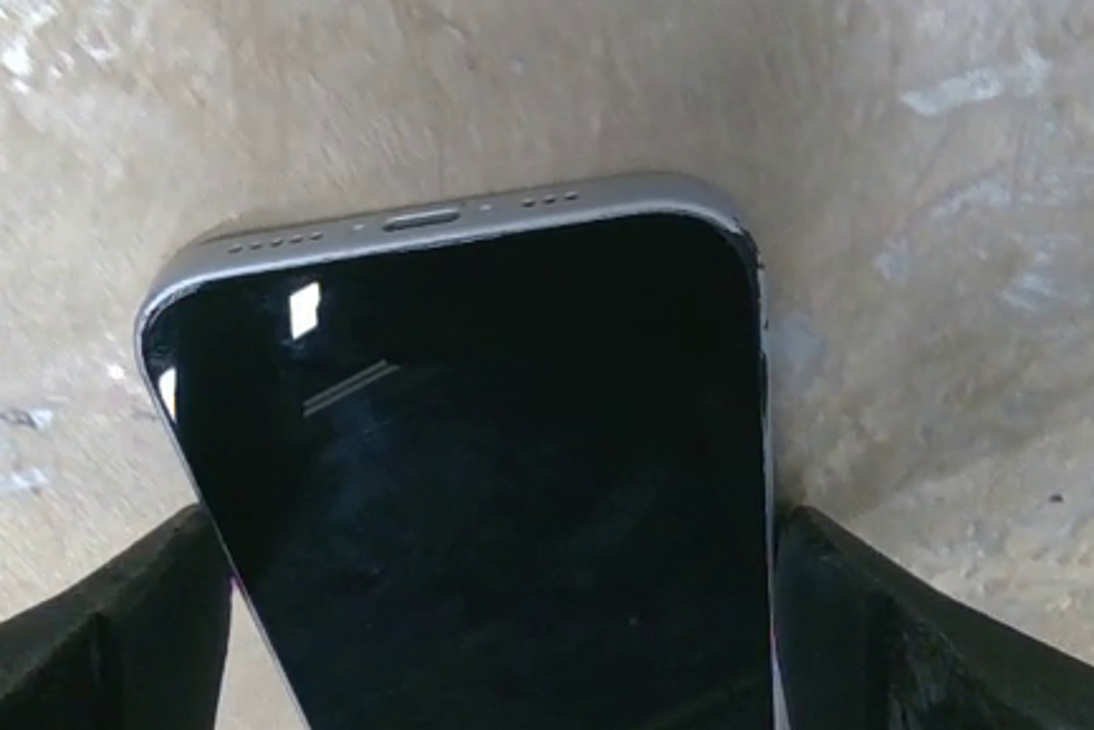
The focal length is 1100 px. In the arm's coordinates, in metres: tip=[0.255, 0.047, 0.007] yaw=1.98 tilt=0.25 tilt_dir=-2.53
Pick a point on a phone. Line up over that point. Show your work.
Phone: pixel (461, 385)
Where the gripper would land: (503, 526)
Offset right in the image ~ -0.004 m
Offset up in the image ~ 0.029 m
Image right, in the arm's axes = (cos(yaw), sin(yaw)) = (cos(1.98), sin(1.98)) = (-0.398, 0.917)
Image up, in the arm's axes = (-sin(yaw), cos(yaw)) = (-0.917, -0.398)
Move = offset right * image right + offset up * image up = -0.004 * (-0.398, 0.917) + 0.029 * (-0.917, -0.398) = (-0.025, -0.015) m
Goal = tip + move = (0.255, 0.047) + (-0.025, -0.015) = (0.230, 0.032) m
Distance to move = sqrt((-0.025)**2 + (-0.015)**2) = 0.029 m
Lined up before moving (within 0.02 m)? 0.029 >= 0.02, so no
